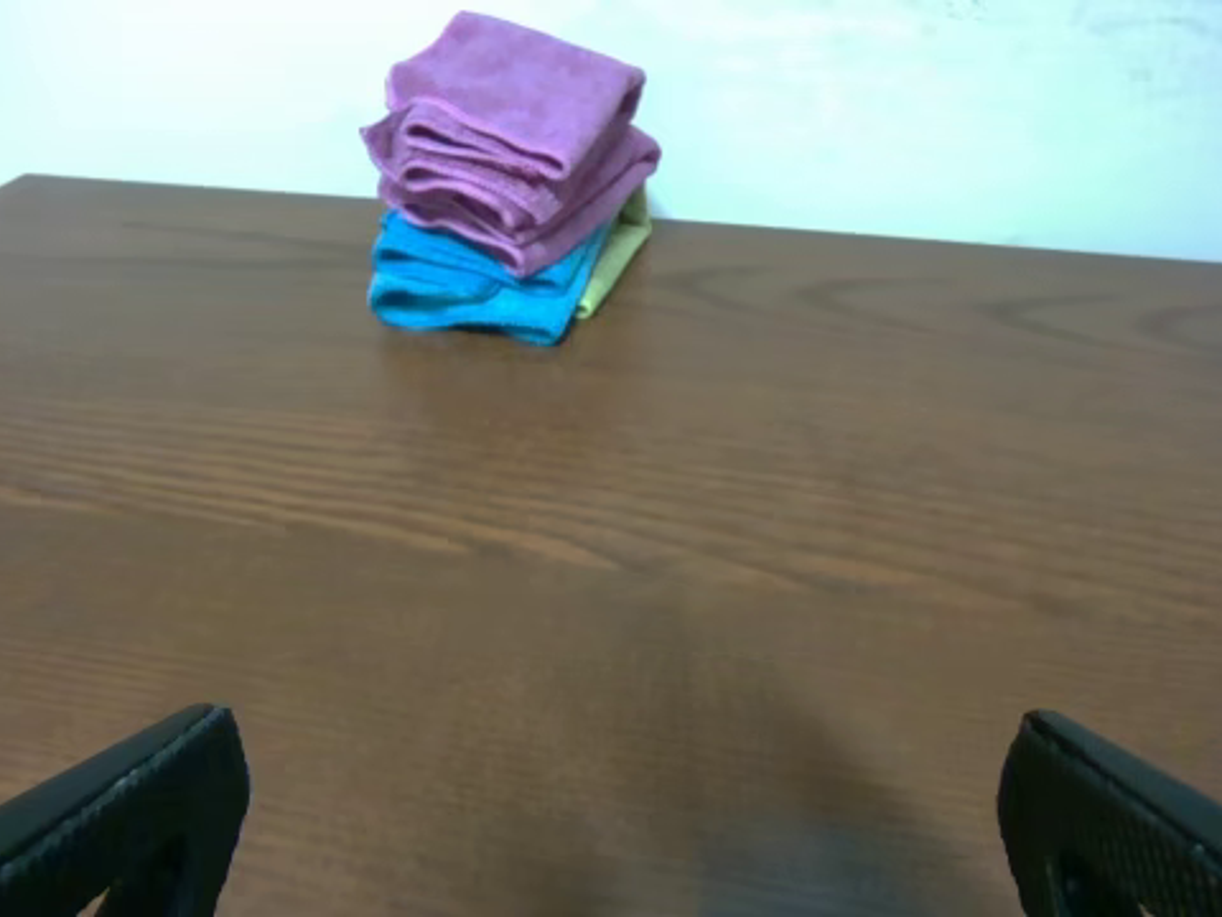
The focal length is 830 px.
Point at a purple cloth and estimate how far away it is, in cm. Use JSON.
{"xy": [512, 154], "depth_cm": 40.4}
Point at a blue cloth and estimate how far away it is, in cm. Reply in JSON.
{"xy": [444, 289], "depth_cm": 45.2}
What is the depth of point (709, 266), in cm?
54.4
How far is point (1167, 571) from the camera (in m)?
0.335
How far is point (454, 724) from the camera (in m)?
0.274
